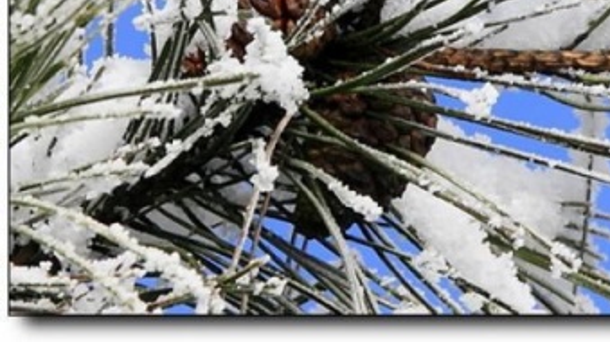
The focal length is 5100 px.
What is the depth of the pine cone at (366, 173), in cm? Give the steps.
Endpoints: (348, 93), (348, 227)
Real size ≈ 5.2 cm
Size in the image = 227 - 93 = 134 px
Distance from the camera = focal length × real size / size in the image = 5100 × 5.2 / 134 = 197.9 cm
